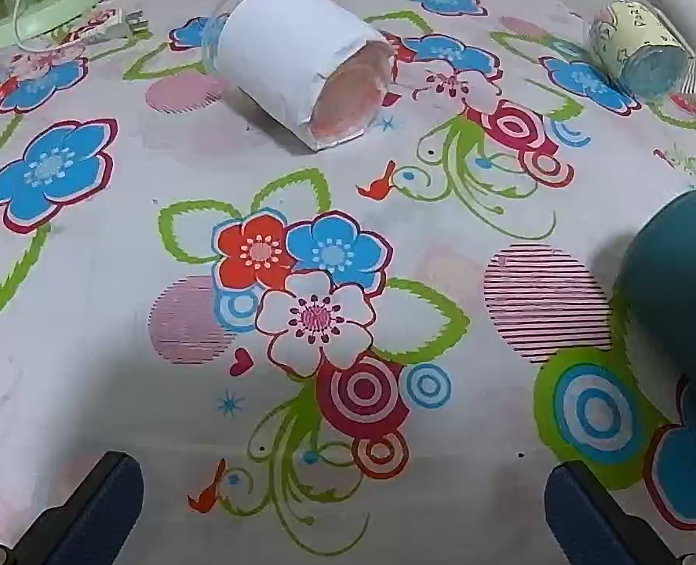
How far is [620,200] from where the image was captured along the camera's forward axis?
0.735ft

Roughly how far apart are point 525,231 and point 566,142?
91 millimetres

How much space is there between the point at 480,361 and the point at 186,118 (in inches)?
7.83

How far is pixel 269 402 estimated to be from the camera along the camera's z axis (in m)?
0.148

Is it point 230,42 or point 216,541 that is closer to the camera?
point 216,541

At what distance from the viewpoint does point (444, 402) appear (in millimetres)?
151

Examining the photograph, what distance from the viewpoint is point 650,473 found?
135mm

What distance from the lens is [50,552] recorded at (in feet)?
0.204

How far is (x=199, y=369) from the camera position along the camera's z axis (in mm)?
154

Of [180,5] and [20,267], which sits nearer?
[20,267]

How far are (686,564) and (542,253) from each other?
0.495 feet

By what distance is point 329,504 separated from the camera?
5.08 inches

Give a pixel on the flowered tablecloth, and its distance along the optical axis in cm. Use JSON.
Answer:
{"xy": [102, 399], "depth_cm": 14.4}

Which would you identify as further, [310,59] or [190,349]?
[310,59]

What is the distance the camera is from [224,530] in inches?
4.80

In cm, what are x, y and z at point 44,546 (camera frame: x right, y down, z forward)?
(-5.4, 4.5, 6.3)

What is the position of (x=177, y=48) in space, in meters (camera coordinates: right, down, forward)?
(-0.123, -0.173, 0.308)
